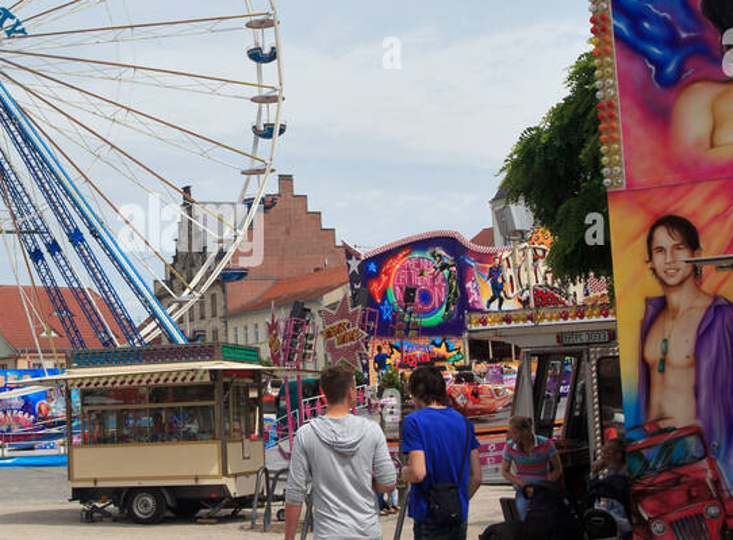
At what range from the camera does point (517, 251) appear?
35.6m

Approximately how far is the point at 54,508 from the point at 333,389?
1750 cm

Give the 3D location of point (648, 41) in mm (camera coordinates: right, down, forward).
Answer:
(1512, -1243, 6972)

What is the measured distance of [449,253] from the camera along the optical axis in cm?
3658

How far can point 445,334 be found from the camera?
36614 mm

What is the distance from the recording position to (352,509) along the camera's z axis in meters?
6.55

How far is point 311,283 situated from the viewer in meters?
73.2

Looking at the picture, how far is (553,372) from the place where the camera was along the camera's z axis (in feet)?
44.9

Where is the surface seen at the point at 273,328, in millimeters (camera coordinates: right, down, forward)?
(-2933, 1836, 38324)

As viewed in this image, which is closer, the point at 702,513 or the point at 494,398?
the point at 702,513

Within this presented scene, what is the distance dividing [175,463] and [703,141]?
14.6m

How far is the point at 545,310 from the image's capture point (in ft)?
37.8

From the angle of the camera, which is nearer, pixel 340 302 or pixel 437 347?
pixel 437 347

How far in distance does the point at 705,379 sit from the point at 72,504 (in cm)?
1908

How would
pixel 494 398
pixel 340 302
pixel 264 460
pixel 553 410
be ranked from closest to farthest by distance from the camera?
pixel 553 410 < pixel 264 460 < pixel 494 398 < pixel 340 302

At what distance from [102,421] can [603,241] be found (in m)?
10.9

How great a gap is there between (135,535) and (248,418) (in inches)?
155

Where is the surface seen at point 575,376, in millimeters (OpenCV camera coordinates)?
(2187, 1145, 13427)

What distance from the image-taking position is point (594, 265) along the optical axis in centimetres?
1320

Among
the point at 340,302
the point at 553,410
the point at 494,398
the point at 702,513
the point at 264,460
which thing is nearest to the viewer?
the point at 702,513

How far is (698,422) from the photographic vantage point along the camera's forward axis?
6566 mm

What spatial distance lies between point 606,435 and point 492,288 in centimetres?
2251

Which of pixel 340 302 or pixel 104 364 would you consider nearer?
pixel 104 364
